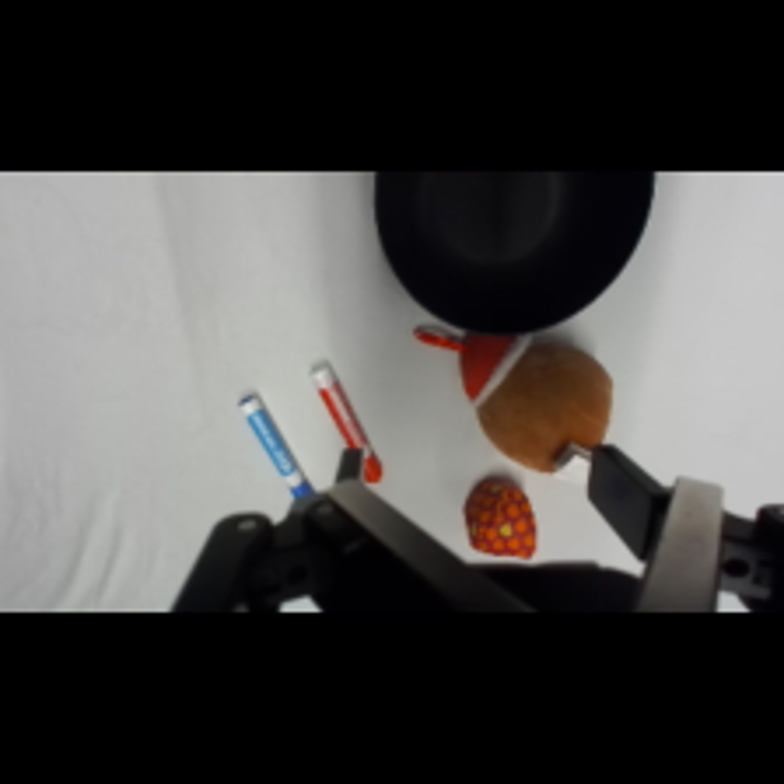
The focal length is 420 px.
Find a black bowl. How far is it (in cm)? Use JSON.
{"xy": [484, 250], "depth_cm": 33.7}
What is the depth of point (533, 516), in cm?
38.2
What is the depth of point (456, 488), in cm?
41.7
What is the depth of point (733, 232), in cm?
32.9
